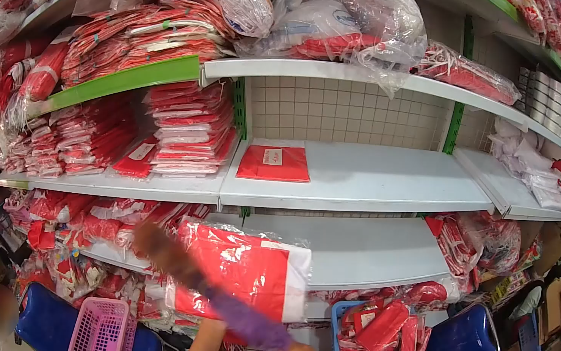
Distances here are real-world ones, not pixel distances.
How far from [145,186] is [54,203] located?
767 mm

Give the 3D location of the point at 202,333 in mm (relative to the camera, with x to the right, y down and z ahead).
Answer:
(-142, 304, 355)

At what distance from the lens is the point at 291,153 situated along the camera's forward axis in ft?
2.331

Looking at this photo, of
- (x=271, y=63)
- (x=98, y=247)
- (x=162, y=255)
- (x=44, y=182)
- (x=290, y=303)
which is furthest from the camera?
(x=98, y=247)

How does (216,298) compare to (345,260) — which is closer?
(216,298)

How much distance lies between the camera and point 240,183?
57.1 cm

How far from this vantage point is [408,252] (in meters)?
0.842

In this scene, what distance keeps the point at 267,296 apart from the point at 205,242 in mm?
169

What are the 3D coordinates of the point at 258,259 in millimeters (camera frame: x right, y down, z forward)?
(-42, 169, 449)

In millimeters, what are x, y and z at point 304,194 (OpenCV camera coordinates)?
(57, 45, 551)

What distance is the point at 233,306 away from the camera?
0.365 metres

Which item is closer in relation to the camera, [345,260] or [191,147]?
[191,147]

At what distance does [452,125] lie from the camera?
2.546ft

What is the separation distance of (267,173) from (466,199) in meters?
0.617

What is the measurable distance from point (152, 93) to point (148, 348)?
1.034 meters

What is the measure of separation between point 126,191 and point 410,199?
77.4 centimetres

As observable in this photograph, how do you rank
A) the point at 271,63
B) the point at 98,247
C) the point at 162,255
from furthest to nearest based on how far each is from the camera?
1. the point at 98,247
2. the point at 271,63
3. the point at 162,255

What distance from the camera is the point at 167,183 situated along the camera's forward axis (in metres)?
0.571

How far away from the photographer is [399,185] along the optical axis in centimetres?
60.7

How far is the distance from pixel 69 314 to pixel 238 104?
4.249ft

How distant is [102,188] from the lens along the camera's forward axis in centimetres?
54.3

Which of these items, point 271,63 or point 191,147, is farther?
point 191,147

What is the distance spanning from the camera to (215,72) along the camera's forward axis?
0.382 m
